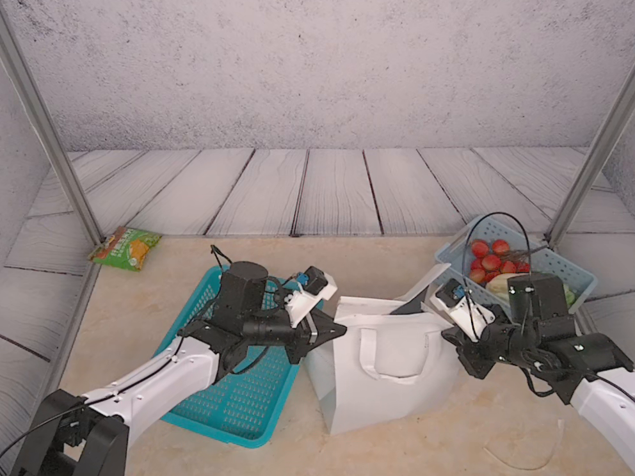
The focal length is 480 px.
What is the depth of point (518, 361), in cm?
64.8
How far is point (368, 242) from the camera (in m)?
1.24
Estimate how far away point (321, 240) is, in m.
1.24
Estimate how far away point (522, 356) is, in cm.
63.6
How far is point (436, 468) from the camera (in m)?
0.86
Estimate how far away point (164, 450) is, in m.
0.89
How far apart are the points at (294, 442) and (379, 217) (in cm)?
60.5
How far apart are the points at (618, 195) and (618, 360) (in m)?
0.65
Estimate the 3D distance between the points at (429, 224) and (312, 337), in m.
0.66
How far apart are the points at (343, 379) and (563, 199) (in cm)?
76.8
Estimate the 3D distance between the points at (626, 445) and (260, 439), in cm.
51.1
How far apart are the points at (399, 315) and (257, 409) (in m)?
0.35
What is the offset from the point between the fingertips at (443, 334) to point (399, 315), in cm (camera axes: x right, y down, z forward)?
-7.6, -3.5, -1.7
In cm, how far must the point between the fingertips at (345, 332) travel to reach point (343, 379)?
8.5
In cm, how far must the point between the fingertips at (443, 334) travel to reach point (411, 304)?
8.7
